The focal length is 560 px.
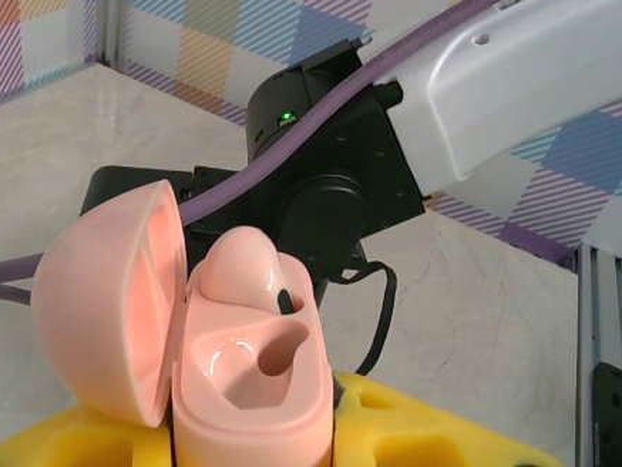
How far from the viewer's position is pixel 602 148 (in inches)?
26.80

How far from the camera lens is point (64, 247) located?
66mm

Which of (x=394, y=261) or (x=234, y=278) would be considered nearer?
(x=234, y=278)

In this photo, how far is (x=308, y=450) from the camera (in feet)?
0.21

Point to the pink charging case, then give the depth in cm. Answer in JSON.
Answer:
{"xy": [246, 423], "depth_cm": 6.4}

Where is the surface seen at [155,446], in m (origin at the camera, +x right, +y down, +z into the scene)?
(-0.018, 0.025, 0.065)

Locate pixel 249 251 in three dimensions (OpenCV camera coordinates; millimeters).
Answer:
(-10, 3, 86)

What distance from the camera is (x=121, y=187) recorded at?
0.805 feet

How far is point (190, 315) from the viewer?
8.1 centimetres

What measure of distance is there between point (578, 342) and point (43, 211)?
55.3cm

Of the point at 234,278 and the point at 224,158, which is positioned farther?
the point at 224,158

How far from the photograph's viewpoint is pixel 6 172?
56.2cm

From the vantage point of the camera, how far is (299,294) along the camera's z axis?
0.295 ft

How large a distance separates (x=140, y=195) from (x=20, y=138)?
2.059ft

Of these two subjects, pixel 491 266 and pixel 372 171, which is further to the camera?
pixel 491 266

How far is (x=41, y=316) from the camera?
2.47 inches

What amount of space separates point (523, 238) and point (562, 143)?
141 millimetres

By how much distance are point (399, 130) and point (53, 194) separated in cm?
45.6
